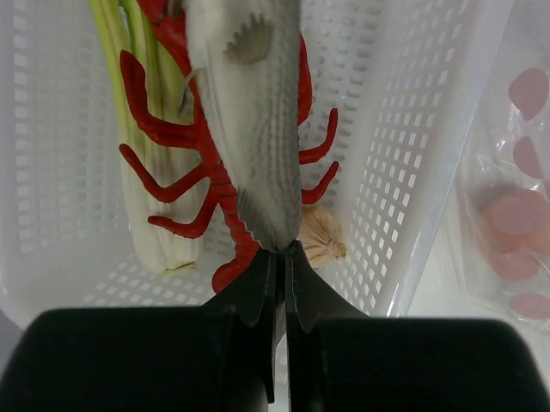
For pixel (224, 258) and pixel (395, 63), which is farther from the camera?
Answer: pixel (224, 258)
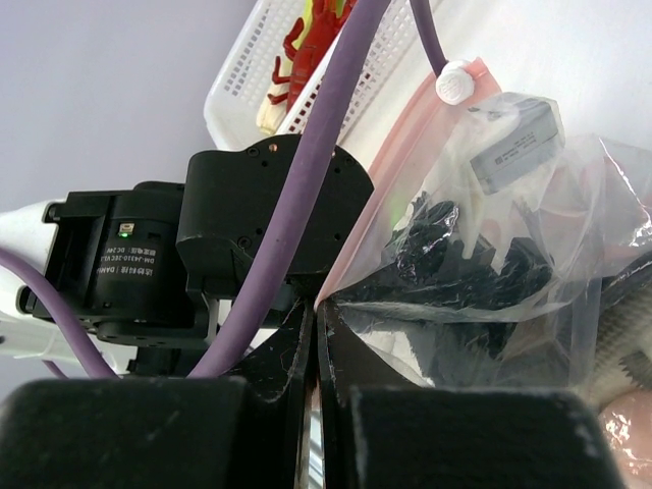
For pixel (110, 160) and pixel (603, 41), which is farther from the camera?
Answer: pixel (110, 160)
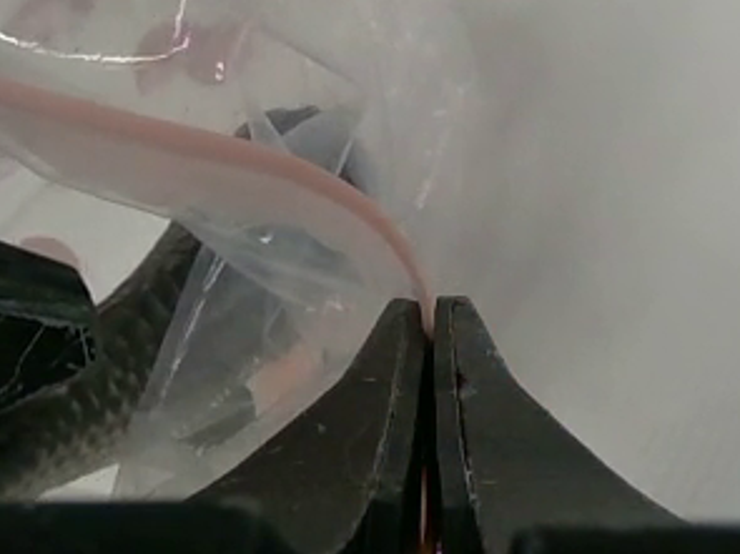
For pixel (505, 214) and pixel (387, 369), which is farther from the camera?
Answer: pixel (505, 214)
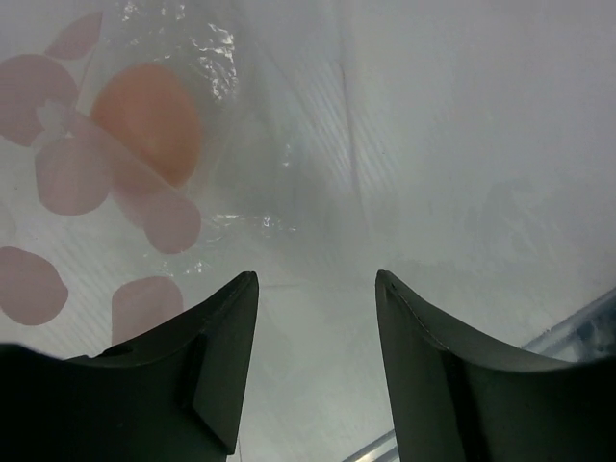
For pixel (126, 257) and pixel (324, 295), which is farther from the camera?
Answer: pixel (324, 295)
